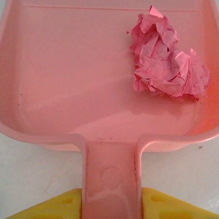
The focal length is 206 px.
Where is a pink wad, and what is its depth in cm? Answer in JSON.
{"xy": [165, 61], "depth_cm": 13.3}
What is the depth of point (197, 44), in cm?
15.0
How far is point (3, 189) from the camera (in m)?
0.133
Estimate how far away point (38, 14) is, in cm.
15.4
